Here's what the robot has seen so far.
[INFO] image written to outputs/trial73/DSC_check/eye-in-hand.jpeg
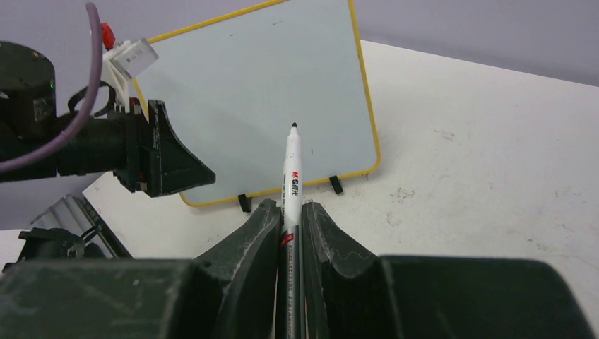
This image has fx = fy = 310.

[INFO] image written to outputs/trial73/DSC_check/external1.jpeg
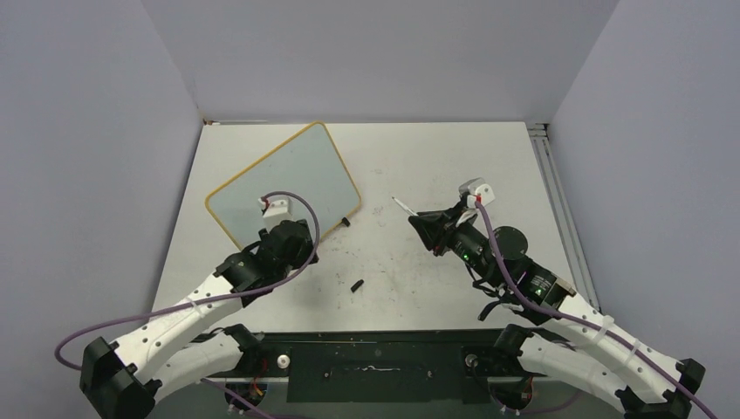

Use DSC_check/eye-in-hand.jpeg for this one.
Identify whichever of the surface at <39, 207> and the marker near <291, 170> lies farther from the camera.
surface at <39, 207>
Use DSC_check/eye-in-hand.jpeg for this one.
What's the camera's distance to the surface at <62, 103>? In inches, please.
23.9
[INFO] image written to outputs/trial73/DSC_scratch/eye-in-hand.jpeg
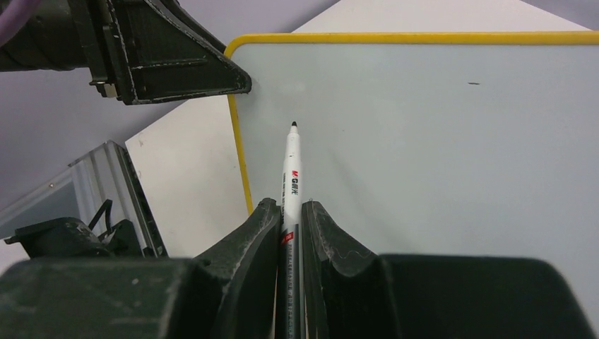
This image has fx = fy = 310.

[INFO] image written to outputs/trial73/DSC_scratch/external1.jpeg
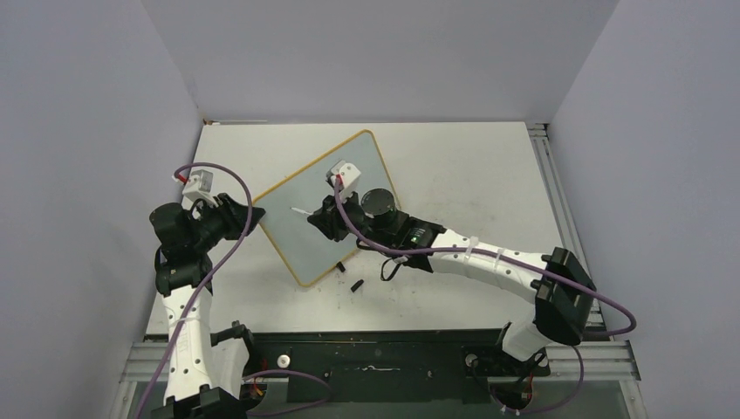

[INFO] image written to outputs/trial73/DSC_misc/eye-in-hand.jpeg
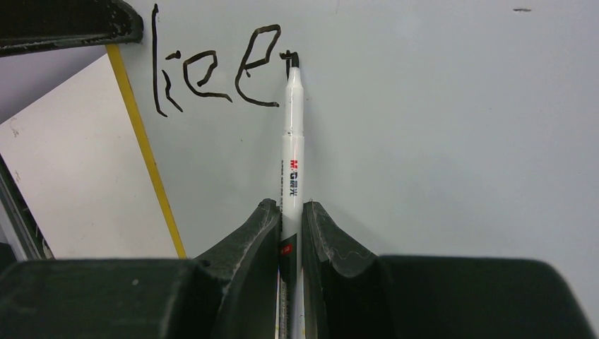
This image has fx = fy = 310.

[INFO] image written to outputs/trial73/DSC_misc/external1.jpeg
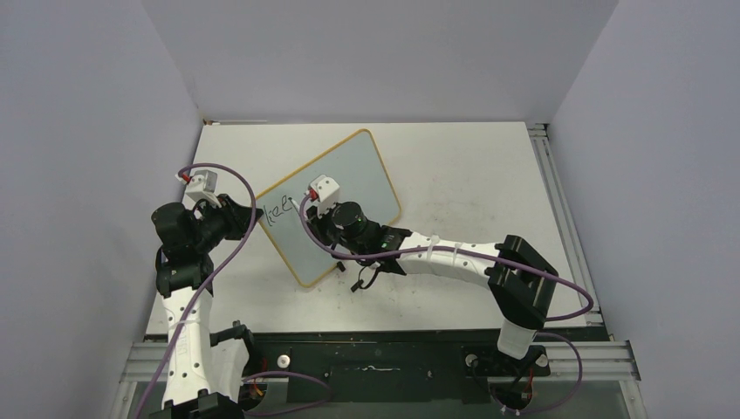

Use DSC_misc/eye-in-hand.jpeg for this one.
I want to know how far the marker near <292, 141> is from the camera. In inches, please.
5.0
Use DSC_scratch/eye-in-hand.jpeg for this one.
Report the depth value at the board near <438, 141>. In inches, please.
7.9
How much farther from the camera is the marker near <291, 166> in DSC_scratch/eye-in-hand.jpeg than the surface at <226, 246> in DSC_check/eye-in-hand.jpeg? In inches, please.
2.7
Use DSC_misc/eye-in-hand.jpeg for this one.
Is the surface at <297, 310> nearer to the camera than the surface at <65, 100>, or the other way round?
surface at <297, 310>
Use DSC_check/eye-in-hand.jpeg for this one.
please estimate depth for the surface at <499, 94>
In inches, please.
21.9
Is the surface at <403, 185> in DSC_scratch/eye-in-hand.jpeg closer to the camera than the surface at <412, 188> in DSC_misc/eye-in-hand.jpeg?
no
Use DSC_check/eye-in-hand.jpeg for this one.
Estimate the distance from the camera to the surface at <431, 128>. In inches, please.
21.5
